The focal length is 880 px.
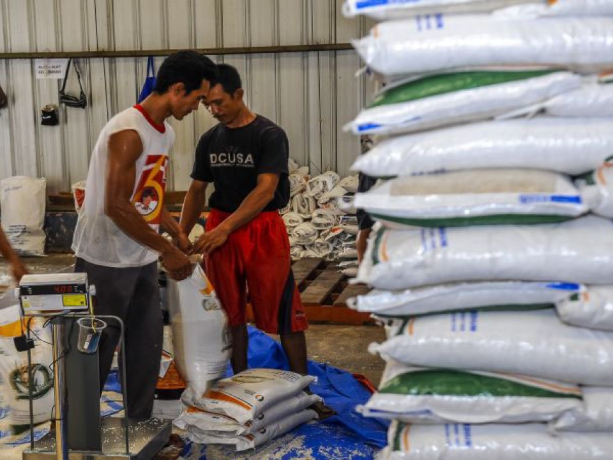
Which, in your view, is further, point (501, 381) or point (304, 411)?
point (304, 411)

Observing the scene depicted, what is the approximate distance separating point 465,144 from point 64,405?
1729mm

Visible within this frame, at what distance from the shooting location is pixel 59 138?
10551 millimetres

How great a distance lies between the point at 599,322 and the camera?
7.85 ft

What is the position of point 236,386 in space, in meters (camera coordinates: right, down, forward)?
(-0.34, 0.76, 4.24)

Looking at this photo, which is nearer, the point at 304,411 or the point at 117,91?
the point at 304,411

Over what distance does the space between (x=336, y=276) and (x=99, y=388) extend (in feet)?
14.4

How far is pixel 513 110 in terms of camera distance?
2435mm

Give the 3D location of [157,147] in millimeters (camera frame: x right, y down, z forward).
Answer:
(-676, -372, 3971)

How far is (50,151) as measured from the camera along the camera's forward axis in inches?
417

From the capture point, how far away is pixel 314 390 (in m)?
5.00

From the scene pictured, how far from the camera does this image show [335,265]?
837 centimetres

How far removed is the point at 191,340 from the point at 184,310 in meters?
0.16

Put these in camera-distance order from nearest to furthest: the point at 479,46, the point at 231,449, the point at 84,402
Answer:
the point at 479,46 → the point at 84,402 → the point at 231,449

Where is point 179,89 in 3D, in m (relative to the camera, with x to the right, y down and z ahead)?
(-0.57, -0.63, 3.95)

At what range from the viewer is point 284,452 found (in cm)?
409

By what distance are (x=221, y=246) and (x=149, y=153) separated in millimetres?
932

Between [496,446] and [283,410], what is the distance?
6.29ft

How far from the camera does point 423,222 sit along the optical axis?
2.48 m

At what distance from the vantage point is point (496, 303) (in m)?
2.49

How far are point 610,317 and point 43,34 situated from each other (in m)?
9.42

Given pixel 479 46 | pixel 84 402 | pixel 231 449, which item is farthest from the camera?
pixel 231 449

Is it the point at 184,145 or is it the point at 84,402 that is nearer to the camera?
the point at 84,402
